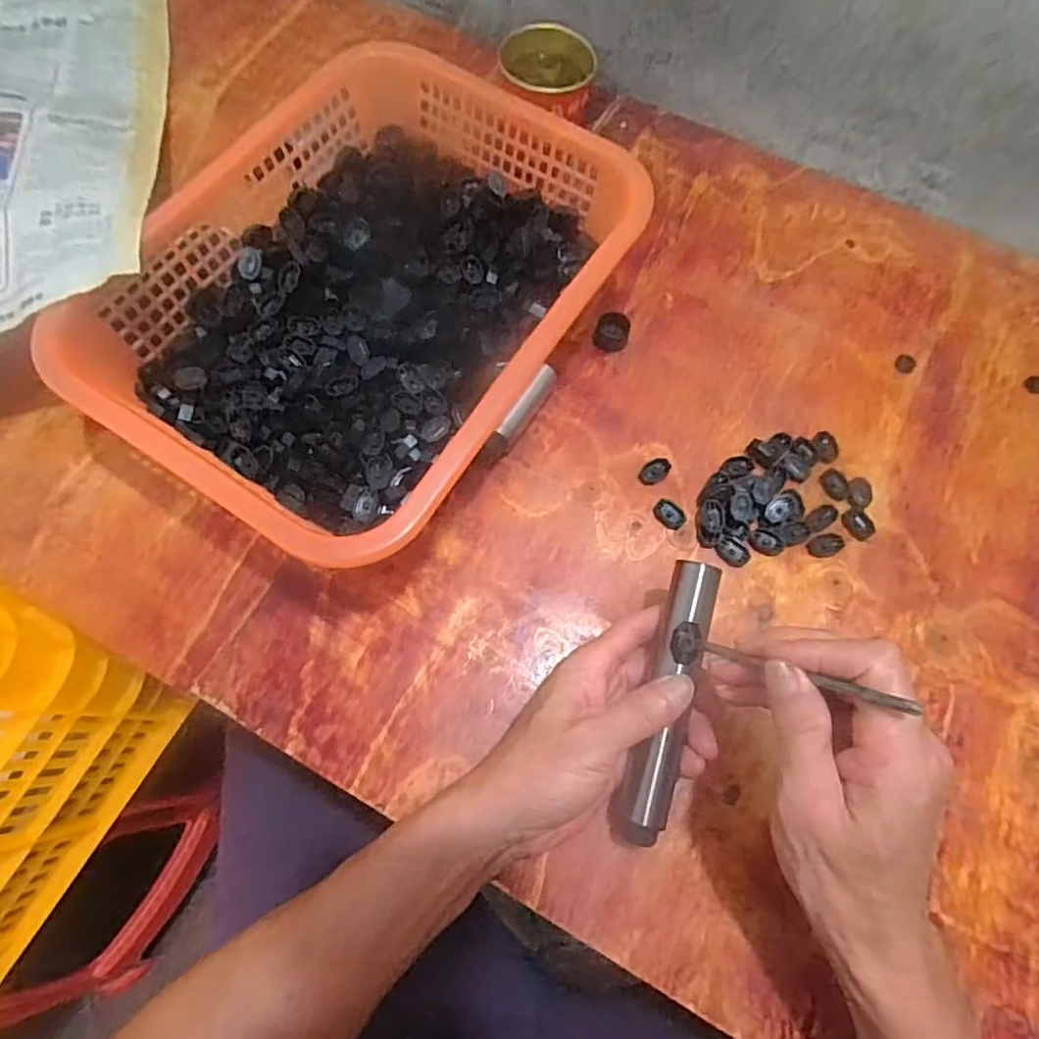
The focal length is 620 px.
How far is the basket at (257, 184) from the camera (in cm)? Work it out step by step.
Edge pixels: (486, 80), (191, 486)
True size ≈ 34.0 cm
Size in pixels = √((486 - 191)² + (486 - 80)²) = 502 px
Depth = focal length × true size / size in pixels = 620 × 34.0 / 502 = 42.0 cm
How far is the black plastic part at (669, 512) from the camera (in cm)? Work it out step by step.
Edge pixels: (655, 503), (682, 526)
True size ≈ 2.4 cm
Size in pixels = √((682 - 655)² + (526 - 503)²) = 35 px
Depth = focal length × true size / size in pixels = 620 × 2.4 / 35 = 42.5 cm
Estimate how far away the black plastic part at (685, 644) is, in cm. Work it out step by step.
Edge pixels: (687, 621), (687, 666)
True size ≈ 2.5 cm
Size in pixels = 666 - 621 = 45 px
Depth = focal length × true size / size in pixels = 620 × 2.5 / 45 = 34.4 cm
